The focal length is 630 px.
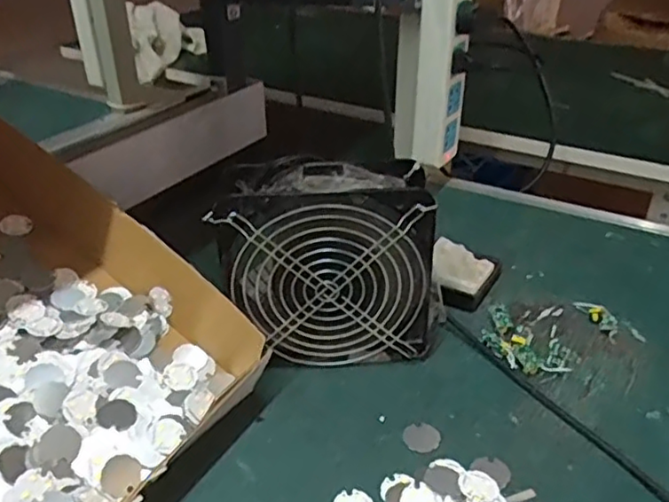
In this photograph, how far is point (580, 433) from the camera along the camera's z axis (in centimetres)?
43.3

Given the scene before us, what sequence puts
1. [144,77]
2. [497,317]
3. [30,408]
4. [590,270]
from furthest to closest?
[144,77] > [590,270] > [497,317] > [30,408]

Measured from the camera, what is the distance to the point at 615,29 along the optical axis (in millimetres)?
1577

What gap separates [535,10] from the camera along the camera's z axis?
265.6 centimetres

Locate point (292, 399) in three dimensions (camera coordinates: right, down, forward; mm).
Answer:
(-31, 108, 461)

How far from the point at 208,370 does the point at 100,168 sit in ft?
1.03

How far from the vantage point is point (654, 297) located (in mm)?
555

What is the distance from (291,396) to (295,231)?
0.12 metres

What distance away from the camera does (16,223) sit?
0.53 metres

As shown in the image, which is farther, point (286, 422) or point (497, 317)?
point (497, 317)

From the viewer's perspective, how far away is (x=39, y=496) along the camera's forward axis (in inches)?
14.34

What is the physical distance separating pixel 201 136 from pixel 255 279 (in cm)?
32.4

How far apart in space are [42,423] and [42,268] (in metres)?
0.15

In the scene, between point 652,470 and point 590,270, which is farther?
point 590,270

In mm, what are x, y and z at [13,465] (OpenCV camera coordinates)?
(-189, 126, 374)

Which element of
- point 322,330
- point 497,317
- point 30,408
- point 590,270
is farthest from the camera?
point 590,270

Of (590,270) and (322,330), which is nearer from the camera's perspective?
(322,330)

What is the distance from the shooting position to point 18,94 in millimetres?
1046

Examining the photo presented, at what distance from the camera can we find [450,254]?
0.57 m

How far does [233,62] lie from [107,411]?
1.603 feet

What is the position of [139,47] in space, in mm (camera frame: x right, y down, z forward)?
(-351, -367, 1144)

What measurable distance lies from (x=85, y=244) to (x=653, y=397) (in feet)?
1.48

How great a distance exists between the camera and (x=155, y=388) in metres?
0.44
